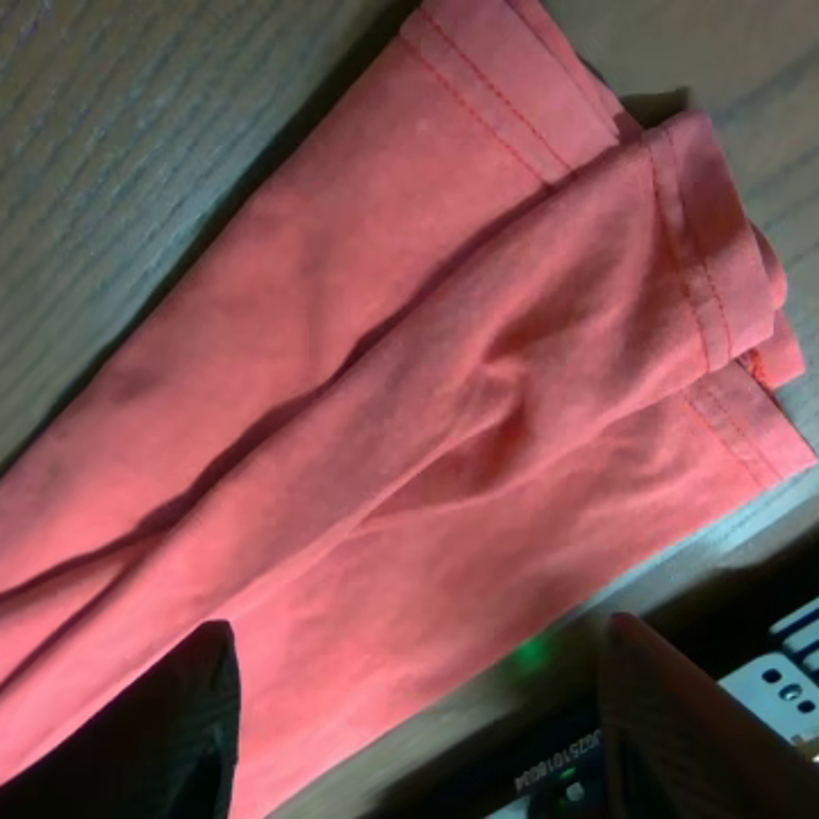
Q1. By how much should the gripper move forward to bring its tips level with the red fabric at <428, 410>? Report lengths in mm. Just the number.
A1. 101

